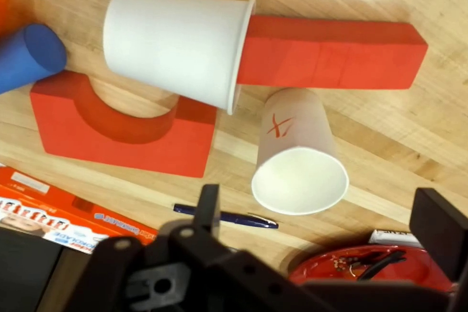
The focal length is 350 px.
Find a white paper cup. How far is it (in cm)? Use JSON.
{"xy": [300, 178], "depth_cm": 27.5}
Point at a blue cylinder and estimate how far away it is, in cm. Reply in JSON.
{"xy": [28, 58], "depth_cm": 25.4}
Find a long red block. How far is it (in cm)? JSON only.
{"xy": [302, 52], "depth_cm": 23.6}
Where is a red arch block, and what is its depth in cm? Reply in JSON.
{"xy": [162, 144], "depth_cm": 31.6}
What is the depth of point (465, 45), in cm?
28.0
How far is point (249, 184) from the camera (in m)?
0.417
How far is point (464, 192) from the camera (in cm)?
42.0
